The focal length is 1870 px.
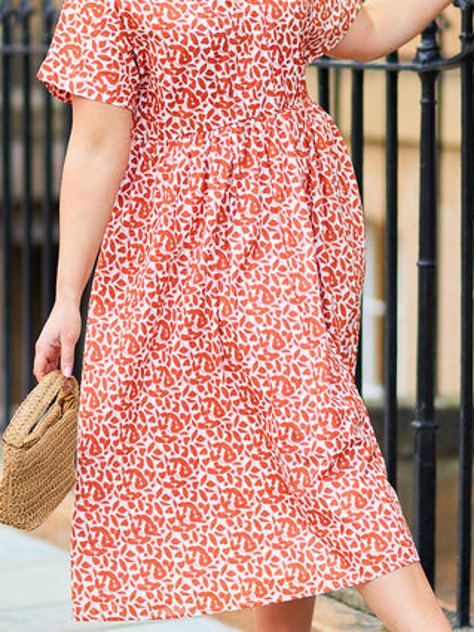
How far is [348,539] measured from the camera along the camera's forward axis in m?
3.45

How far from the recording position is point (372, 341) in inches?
397

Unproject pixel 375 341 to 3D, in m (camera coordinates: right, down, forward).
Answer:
(0.74, 0.14, 10.08)

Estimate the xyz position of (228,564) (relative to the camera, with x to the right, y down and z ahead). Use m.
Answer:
(-0.02, 0.46, 3.52)

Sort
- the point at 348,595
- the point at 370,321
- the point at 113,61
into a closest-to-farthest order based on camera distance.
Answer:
the point at 113,61 → the point at 348,595 → the point at 370,321

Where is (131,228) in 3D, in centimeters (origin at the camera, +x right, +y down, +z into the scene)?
(-20, -17, 353)

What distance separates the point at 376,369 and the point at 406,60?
1.69 meters

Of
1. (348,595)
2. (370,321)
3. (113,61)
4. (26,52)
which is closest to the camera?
(113,61)

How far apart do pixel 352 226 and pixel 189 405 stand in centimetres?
47

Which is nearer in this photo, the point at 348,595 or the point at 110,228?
the point at 110,228

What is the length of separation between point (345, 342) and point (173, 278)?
37 centimetres

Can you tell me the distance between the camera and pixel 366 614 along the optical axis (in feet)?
14.8

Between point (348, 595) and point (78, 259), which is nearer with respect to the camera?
point (78, 259)

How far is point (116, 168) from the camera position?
136 inches

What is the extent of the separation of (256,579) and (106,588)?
293 millimetres

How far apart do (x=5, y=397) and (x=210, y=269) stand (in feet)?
9.96

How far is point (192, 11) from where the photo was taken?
134 inches

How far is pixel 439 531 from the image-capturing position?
6.71 metres

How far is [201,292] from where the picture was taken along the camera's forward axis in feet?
11.5

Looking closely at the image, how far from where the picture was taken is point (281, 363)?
348 centimetres

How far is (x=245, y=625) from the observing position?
4712mm

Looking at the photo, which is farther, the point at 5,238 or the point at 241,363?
the point at 5,238

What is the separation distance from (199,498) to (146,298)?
39cm
